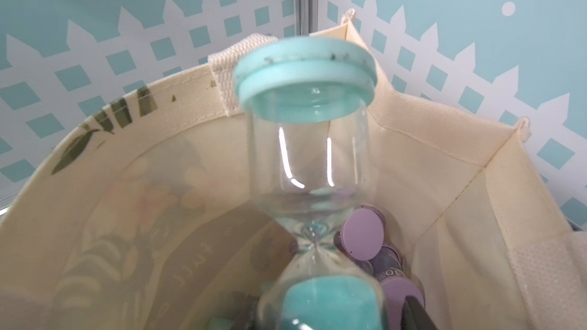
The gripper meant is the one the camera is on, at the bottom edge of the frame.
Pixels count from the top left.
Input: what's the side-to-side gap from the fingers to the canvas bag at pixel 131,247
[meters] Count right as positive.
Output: -0.107
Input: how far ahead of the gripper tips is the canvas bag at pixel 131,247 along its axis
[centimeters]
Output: 5.1
